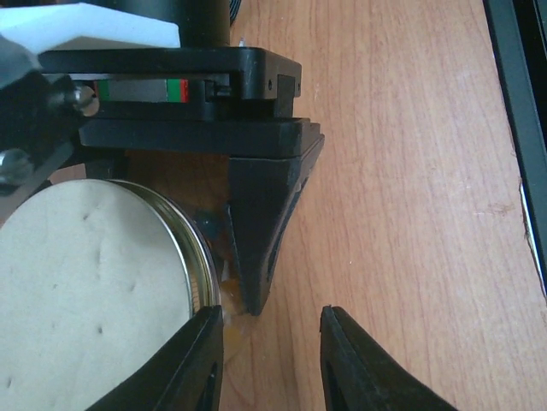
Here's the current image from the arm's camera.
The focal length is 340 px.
sensor-to-point (334, 293) distance: 149 mm
nearer item, point (441, 376) vs point (204, 384): Point (204, 384)
spatial distance point (441, 376) to point (491, 94): 122 mm
